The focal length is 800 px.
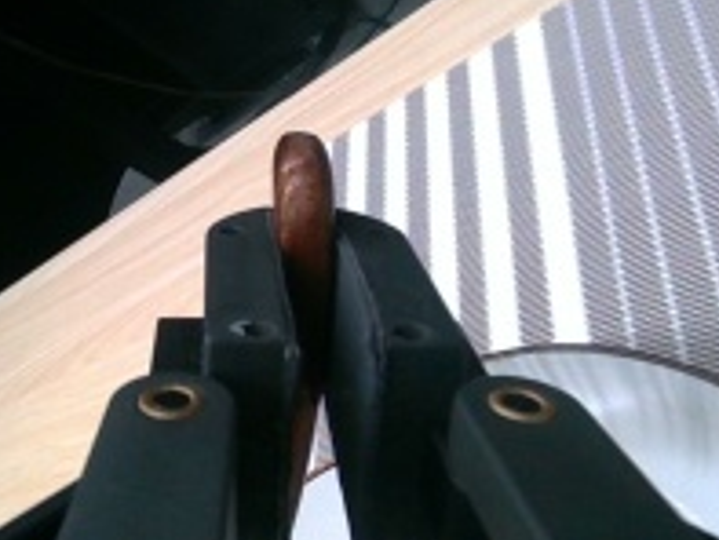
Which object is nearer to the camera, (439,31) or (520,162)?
(520,162)

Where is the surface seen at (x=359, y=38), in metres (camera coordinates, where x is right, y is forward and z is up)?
(-0.003, 1.627, 0.477)

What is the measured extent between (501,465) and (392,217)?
0.275 m

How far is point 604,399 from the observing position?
0.220 metres

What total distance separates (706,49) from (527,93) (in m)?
0.064

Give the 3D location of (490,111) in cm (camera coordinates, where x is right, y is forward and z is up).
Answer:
(5.0, 32.3, 6.3)

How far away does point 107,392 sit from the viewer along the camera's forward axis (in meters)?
0.442

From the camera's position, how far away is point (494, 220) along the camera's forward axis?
29.8cm

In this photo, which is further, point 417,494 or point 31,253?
point 31,253

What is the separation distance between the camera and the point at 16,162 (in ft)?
4.832

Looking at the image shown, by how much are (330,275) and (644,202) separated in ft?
0.605

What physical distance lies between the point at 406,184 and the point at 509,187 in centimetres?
5.2

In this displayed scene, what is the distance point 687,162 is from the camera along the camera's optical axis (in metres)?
0.256

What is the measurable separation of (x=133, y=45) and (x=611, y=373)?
4.643 ft

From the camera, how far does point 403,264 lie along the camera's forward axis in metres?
0.093

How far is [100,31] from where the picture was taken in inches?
55.95

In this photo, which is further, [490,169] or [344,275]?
[490,169]

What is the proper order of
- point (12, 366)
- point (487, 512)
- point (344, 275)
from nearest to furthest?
point (487, 512), point (344, 275), point (12, 366)

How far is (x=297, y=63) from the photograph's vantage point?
1594mm

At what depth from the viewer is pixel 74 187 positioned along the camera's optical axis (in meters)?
1.569

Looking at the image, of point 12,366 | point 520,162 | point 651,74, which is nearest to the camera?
point 651,74

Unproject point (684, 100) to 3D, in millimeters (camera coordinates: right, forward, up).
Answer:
(100, 266, 54)

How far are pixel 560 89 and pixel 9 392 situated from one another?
434 mm
